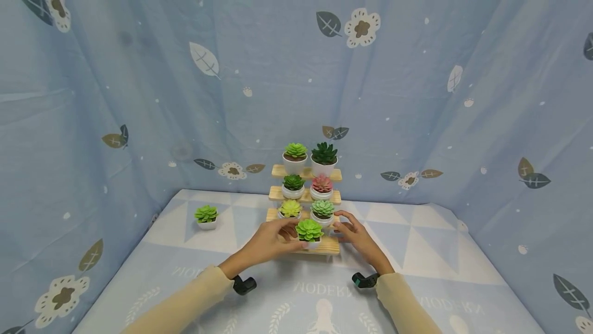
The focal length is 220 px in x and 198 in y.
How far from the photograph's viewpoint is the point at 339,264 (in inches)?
23.44

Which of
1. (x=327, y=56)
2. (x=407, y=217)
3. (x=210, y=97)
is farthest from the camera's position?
(x=407, y=217)

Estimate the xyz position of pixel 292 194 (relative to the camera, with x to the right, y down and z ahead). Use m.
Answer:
(-0.017, 0.076, 0.563)

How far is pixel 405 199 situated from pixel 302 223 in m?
0.532

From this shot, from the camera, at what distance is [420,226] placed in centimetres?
73.2

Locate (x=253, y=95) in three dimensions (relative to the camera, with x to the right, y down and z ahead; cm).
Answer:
(-11.3, -19.9, 54.9)

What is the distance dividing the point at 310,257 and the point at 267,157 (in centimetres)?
34.7

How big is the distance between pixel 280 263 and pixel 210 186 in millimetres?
406

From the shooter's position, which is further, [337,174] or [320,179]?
[337,174]

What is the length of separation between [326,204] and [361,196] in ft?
1.027

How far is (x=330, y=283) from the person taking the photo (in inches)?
21.77

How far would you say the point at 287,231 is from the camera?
529mm

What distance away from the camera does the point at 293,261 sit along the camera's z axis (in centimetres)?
59.0

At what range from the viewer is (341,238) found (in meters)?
0.650

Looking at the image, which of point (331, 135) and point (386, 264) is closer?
point (386, 264)

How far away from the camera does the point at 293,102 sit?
568 mm

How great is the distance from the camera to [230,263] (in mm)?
425

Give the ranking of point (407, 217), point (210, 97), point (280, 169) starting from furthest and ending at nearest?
point (407, 217) → point (280, 169) → point (210, 97)

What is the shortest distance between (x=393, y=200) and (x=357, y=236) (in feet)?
1.196

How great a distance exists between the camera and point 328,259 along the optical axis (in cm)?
59.8

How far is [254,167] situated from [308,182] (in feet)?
0.666

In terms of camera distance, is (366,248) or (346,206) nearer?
(366,248)

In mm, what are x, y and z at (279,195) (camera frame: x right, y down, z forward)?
(-55, 86, 609)
